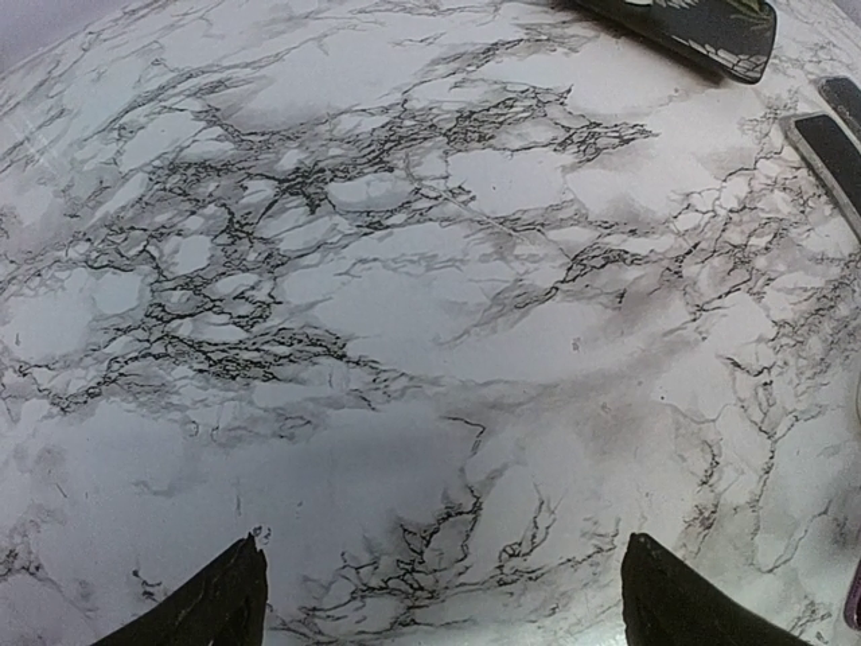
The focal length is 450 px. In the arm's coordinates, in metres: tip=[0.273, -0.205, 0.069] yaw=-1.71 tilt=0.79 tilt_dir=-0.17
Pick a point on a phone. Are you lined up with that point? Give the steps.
Phone: at (809, 131)
Where the gripper would land, going straight down: (438, 541)
Error right in the image ≈ 0.262 m
Error up in the image ≈ 0.222 m
Image right, in the arm's axes = (cos(yaw), sin(yaw)) = (cos(-1.71), sin(-1.71)) = (-0.139, -0.990)
Image up, in the arm's axes = (-sin(yaw), cos(yaw)) = (0.990, -0.139)
Move = error right * image right + error up * image up = 0.262 * (-0.139, -0.990) + 0.222 * (0.990, -0.139) = (0.183, -0.290) m
New position = tip + move = (0.273, -0.205) + (0.183, -0.290) = (0.456, -0.495) m
Distance to move = sqrt(0.183^2 + (-0.290)^2) = 0.343 m
Lined up (within 0.02 m)? 0.343 >= 0.02, so no
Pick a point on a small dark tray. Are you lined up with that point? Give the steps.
Small dark tray: at (724, 34)
Where the gripper would land, going straight down: (438, 541)
Error right in the image ≈ 0.233 m
Error up in the image ≈ 0.327 m
Image right, in the arm's axes = (cos(yaw), sin(yaw)) = (cos(-1.71), sin(-1.71)) = (-0.139, -0.990)
Image up, in the arm's axes = (-sin(yaw), cos(yaw)) = (0.990, -0.139)
Move = error right * image right + error up * image up = 0.233 * (-0.139, -0.990) + 0.327 * (0.990, -0.139) = (0.291, -0.276) m
New position = tip + move = (0.273, -0.205) + (0.291, -0.276) = (0.564, -0.481) m
Distance to move = sqrt(0.291^2 + (-0.276)^2) = 0.401 m
Lined up (within 0.02 m)? 0.401 >= 0.02, so no
